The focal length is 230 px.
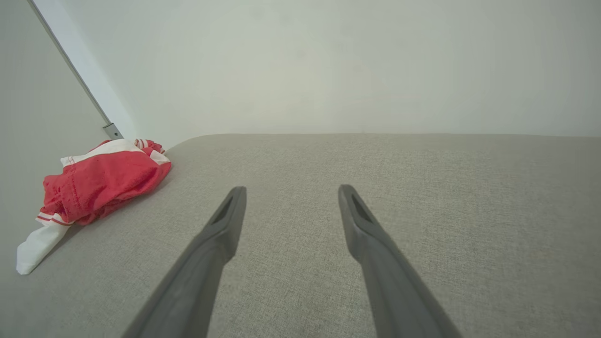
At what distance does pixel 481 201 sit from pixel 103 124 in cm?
131.8

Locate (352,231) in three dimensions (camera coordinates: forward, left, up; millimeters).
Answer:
(86, -19, -17)

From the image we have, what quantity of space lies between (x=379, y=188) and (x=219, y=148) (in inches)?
14.39

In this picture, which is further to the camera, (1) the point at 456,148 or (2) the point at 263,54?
(2) the point at 263,54

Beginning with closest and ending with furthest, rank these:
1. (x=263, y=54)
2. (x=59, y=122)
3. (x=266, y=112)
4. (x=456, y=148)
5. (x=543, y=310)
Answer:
(x=543, y=310) → (x=456, y=148) → (x=263, y=54) → (x=266, y=112) → (x=59, y=122)

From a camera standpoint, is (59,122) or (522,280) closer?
(522,280)

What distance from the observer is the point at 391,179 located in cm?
27.7

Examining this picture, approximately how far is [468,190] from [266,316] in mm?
234

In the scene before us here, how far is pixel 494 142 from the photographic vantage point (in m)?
0.310

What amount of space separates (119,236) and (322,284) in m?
0.307

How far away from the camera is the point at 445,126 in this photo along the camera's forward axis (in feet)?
1.627

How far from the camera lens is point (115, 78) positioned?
2.949 feet

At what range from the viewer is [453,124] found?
486 millimetres

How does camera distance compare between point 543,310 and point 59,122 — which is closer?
point 543,310

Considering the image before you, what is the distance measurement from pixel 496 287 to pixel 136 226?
0.415 meters

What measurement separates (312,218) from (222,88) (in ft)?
2.032

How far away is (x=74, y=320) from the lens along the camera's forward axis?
0.779 ft

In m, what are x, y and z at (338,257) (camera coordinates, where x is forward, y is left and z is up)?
(0.209, -0.034, -0.065)

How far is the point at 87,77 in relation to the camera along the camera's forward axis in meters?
0.885

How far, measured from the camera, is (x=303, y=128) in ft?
2.171

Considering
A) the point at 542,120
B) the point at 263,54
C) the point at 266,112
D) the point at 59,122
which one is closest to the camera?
the point at 542,120

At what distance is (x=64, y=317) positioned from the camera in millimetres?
246

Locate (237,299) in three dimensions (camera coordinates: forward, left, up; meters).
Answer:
(0.203, 0.057, -0.101)
